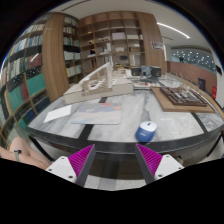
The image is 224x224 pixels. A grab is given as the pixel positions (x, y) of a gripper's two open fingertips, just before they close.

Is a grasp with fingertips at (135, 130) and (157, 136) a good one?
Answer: Yes

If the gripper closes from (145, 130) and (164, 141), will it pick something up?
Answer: No

